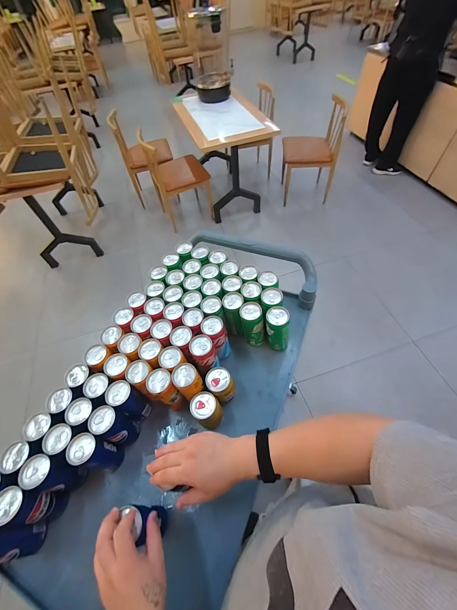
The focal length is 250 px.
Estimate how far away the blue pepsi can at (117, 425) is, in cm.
56.1
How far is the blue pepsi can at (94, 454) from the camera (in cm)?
53.3
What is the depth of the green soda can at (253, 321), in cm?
66.9
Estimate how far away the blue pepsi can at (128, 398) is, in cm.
58.9
